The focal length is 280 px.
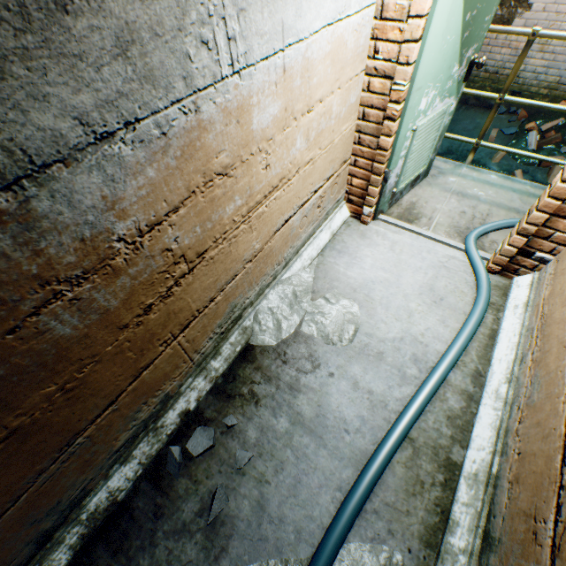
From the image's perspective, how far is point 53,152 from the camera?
0.72m

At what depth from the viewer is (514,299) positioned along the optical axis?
2.21m

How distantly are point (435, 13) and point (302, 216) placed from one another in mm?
1390

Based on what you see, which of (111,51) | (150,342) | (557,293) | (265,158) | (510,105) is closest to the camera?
(111,51)

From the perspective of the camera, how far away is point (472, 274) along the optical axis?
245 centimetres

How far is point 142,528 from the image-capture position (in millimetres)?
1528

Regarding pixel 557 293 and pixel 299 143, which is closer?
pixel 299 143

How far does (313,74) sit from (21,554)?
2.69 m

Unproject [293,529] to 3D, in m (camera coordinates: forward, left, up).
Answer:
(1.50, -0.05, -1.31)

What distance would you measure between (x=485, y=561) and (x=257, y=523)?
1.06m

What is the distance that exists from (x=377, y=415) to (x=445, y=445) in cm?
41

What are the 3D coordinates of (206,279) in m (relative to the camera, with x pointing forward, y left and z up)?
(1.51, 0.41, 0.02)

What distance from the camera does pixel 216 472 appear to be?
1666mm

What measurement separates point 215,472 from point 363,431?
93 centimetres

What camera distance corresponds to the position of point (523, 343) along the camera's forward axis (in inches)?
74.2

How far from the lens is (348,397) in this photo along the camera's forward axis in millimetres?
1888

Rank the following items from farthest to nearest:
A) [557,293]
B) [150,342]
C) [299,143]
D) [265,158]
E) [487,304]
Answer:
[487,304], [557,293], [299,143], [265,158], [150,342]

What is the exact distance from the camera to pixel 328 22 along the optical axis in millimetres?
1411

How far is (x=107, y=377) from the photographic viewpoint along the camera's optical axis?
1.23 m

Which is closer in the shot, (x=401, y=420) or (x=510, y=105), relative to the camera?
(x=401, y=420)

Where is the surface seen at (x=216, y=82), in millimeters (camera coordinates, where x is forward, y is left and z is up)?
(1029, 243, 729)

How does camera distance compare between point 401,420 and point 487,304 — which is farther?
point 487,304

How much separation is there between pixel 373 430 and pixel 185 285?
1.44m
